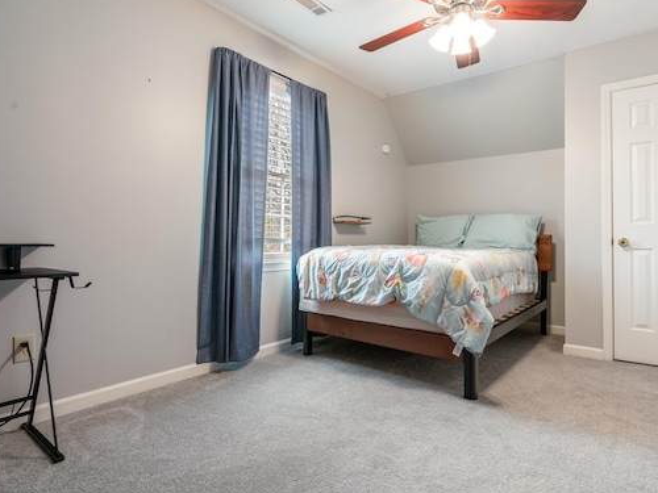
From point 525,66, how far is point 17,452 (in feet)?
13.6

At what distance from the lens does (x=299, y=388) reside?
2.26m

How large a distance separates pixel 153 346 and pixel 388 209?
284 centimetres

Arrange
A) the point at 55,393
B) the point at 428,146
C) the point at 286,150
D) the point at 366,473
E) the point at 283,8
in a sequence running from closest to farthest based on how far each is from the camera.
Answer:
1. the point at 366,473
2. the point at 55,393
3. the point at 283,8
4. the point at 286,150
5. the point at 428,146

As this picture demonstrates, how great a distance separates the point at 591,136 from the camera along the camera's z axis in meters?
2.73

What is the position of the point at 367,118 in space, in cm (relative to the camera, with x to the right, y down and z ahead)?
(43, -136, 396)

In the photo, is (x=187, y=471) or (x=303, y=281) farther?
(x=303, y=281)

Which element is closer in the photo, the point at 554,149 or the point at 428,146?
the point at 554,149

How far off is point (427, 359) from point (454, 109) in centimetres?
258

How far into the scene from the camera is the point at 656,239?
8.06ft

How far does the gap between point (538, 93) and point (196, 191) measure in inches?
121

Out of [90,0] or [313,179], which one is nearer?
[90,0]

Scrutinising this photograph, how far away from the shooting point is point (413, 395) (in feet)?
6.91

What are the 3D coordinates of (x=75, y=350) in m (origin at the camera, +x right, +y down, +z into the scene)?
(-1.29, 0.54, 2.03)

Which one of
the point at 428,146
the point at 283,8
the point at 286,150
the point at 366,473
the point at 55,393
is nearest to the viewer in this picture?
the point at 366,473

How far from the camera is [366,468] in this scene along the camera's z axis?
1409 millimetres

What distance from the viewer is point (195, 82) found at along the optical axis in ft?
8.23

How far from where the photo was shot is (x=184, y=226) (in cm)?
245

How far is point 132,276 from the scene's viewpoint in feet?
7.32

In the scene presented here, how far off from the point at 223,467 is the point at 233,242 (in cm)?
145

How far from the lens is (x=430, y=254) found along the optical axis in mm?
2234

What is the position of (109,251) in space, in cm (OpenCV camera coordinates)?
(-118, 3, 215)

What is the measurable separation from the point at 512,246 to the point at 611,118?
127 cm
